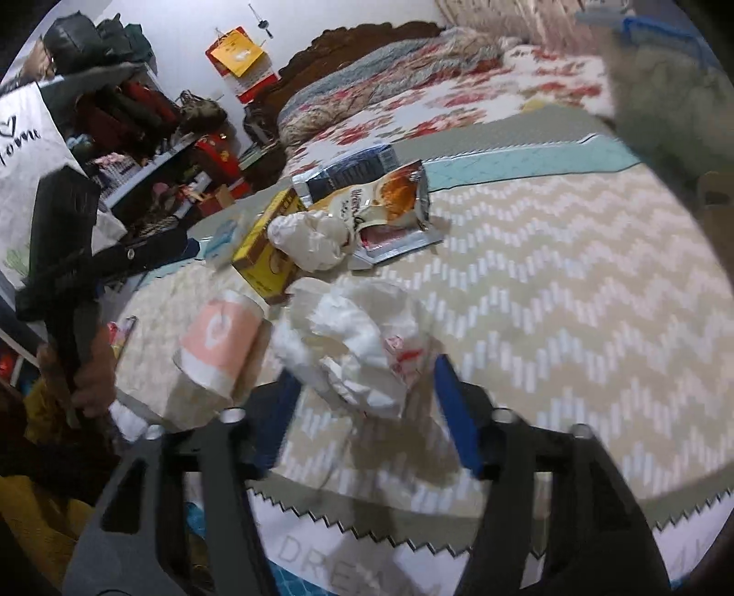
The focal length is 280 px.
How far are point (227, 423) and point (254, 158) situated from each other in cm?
213.5

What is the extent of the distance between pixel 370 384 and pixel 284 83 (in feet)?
8.061

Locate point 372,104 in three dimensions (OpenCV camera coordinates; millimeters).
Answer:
(27, -951, 1188)

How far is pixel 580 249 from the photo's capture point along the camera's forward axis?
0.522 feet

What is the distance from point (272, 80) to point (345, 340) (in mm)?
2504

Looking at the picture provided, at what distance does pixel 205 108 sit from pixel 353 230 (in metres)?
2.286

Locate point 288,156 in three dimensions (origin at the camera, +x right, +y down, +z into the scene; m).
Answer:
(-0.400, -0.704, 1.278)

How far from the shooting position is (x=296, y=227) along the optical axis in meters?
0.229

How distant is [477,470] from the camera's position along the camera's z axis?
0.063m

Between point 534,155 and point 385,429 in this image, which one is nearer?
point 385,429

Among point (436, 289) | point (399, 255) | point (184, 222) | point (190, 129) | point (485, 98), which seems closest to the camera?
point (436, 289)

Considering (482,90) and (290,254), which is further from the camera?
(482,90)

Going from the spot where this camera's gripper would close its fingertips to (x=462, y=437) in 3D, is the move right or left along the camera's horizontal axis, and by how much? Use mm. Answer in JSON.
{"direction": "right", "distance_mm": 29}

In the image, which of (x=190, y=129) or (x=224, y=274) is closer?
(x=224, y=274)

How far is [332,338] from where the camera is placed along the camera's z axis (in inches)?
4.20

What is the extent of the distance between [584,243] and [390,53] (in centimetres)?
205.9

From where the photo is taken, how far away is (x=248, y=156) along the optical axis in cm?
178.8

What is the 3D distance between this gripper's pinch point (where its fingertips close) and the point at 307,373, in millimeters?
37

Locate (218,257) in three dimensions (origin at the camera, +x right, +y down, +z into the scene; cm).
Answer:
(-21.5, -5.3, 36.5)

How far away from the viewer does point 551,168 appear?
230mm

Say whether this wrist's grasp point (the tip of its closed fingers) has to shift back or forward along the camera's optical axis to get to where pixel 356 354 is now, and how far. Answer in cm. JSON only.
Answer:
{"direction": "back", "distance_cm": 2.9}

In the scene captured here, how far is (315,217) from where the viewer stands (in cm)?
24.0

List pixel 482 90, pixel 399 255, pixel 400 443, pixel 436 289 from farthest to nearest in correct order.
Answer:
pixel 482 90, pixel 399 255, pixel 436 289, pixel 400 443

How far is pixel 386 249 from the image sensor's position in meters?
0.235

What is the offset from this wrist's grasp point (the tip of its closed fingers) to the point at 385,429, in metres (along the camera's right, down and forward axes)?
(0.009, 0.039, 0.017)

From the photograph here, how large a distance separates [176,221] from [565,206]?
1.738m

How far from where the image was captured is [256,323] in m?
0.231
